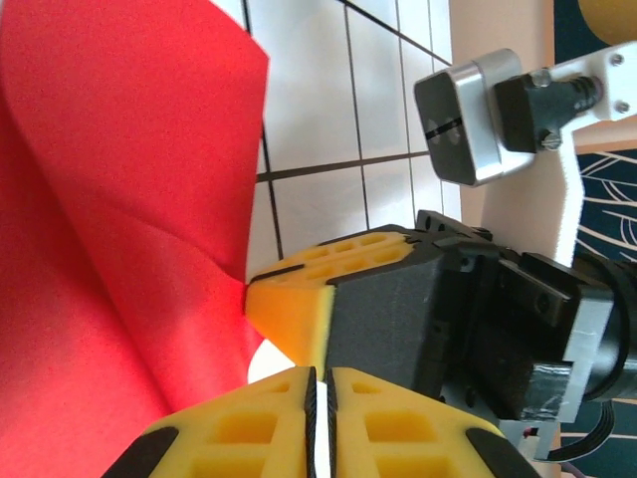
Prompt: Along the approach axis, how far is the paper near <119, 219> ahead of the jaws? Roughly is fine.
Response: roughly 4 cm

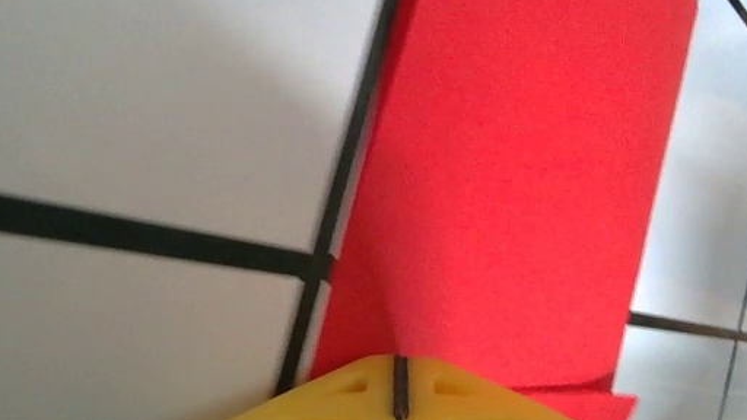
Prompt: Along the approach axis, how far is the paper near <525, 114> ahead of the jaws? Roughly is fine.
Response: roughly 4 cm

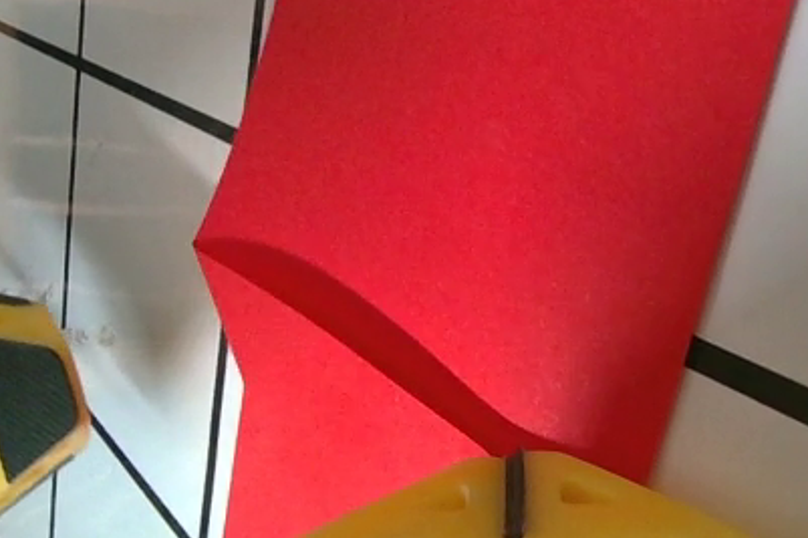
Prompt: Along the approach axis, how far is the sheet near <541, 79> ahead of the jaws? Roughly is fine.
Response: roughly 4 cm

